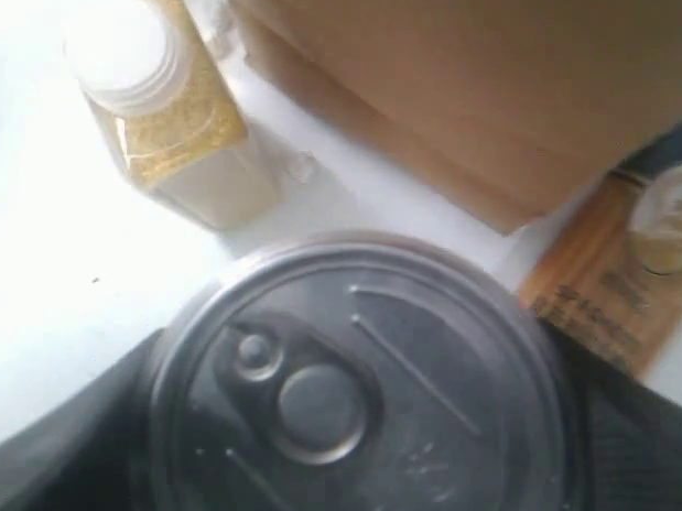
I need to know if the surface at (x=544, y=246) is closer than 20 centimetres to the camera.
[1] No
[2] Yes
[1]
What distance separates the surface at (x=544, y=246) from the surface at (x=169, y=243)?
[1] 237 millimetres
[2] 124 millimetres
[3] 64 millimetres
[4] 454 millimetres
[1]
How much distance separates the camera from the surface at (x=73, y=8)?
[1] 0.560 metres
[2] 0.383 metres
[2]
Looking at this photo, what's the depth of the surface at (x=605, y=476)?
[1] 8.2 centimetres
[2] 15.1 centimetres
[1]
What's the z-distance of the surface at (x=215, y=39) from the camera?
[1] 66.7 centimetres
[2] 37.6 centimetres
[2]
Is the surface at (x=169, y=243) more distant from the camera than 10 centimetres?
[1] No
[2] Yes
[2]
